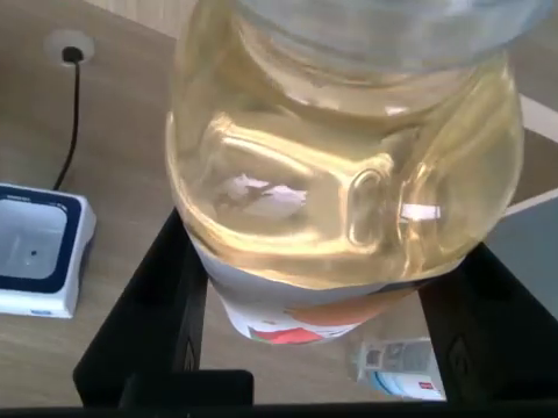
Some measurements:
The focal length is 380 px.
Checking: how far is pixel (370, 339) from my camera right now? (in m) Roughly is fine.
0.47

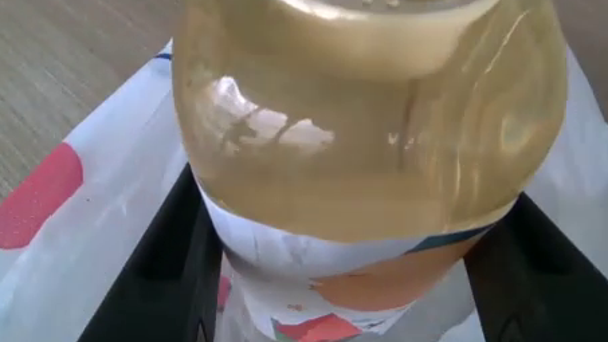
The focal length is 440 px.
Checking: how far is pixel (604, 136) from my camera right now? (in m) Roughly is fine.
0.25

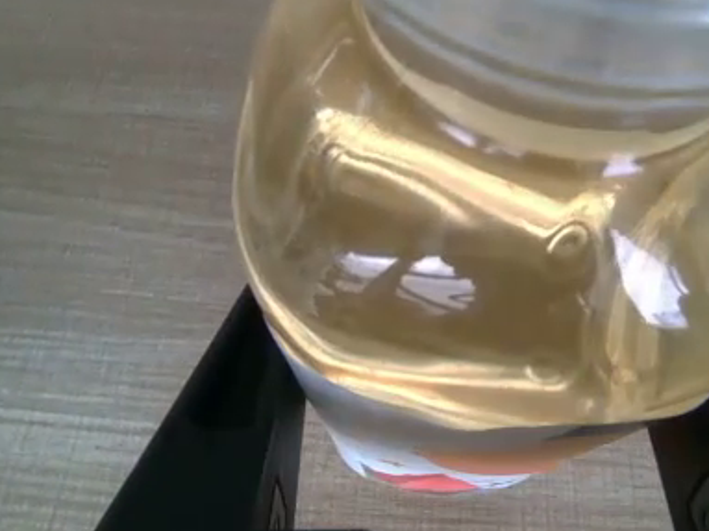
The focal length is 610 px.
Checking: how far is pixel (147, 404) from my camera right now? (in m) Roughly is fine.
0.18

